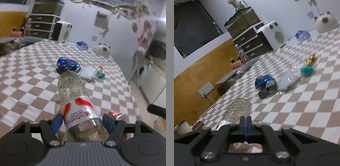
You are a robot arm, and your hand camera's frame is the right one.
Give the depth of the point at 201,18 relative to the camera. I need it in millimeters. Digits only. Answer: 1404
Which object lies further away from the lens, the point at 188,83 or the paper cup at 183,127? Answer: point at 188,83
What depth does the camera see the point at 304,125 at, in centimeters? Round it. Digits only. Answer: 25
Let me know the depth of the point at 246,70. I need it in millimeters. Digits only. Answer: 1183
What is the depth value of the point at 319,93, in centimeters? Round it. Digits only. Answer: 31
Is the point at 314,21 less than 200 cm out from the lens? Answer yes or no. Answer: Yes
